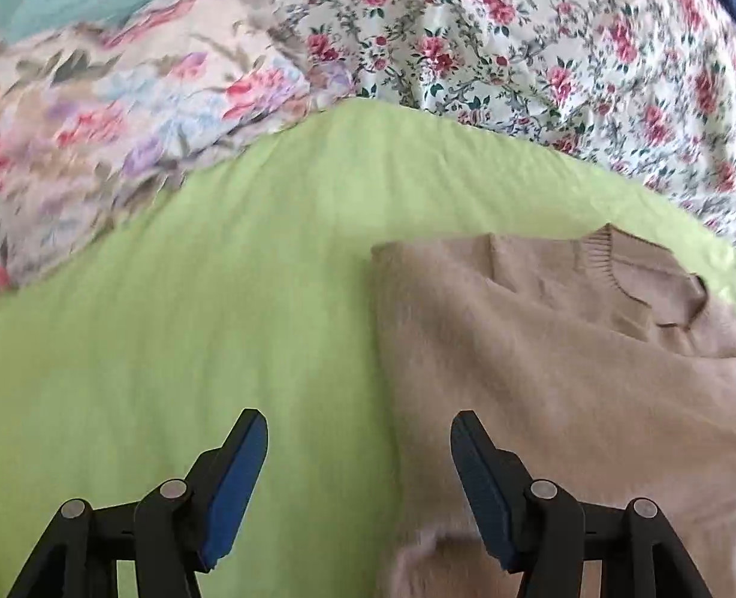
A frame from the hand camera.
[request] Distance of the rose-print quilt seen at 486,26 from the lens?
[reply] 0.307 m
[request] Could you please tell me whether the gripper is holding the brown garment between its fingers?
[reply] No, it isn't.
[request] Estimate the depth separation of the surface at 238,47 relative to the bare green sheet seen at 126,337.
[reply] 0.102 m
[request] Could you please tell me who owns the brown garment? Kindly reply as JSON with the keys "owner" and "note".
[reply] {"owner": null, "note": "I can't tell who owns it from the photo."}
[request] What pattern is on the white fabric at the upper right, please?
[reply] Red and pink flowers with green leaves
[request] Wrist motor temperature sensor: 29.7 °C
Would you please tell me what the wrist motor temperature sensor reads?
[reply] The wrist motor temperature sensor reads 29.7 °C.
